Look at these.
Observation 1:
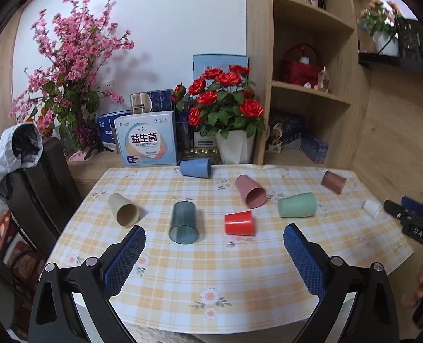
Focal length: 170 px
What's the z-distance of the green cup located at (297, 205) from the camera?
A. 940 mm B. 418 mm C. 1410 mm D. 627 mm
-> B
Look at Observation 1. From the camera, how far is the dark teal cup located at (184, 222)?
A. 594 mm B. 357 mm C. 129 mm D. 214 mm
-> B
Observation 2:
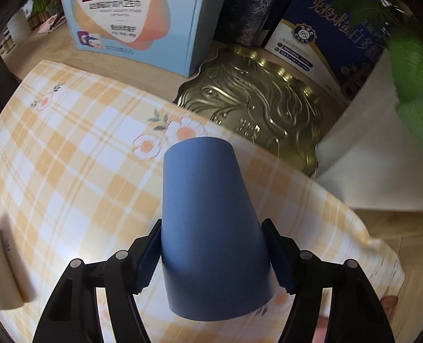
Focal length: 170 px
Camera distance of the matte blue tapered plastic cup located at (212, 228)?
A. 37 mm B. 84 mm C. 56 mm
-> B
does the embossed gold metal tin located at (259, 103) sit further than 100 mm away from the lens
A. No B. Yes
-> B
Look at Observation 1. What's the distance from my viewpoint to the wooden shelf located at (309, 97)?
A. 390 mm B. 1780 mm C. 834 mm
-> C
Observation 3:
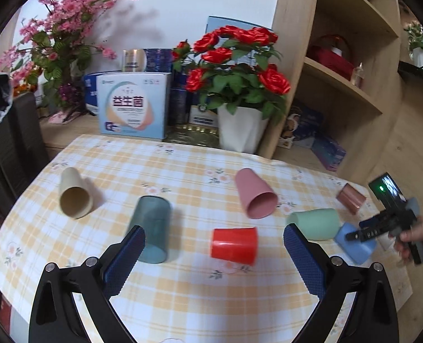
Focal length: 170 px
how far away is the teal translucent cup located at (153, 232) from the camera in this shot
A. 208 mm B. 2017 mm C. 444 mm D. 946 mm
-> A
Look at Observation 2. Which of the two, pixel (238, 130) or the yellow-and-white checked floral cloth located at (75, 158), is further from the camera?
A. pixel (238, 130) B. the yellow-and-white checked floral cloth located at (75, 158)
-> A
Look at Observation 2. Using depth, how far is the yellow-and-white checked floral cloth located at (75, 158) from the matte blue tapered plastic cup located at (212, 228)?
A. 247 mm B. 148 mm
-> B
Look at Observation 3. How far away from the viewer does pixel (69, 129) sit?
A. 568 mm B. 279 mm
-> A
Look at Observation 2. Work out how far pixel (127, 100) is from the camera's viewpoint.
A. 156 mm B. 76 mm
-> A
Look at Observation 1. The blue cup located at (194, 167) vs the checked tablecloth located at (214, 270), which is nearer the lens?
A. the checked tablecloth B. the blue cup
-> A
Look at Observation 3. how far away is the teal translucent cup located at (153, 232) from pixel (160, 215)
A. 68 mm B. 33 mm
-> B
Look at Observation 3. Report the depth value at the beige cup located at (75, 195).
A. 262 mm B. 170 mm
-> A
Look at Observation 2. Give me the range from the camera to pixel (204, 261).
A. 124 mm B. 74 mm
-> B
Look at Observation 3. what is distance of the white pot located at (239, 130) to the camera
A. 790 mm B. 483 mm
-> B
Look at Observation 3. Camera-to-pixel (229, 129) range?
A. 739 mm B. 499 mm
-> B
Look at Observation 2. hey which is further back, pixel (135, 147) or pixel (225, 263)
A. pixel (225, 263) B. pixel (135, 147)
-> B
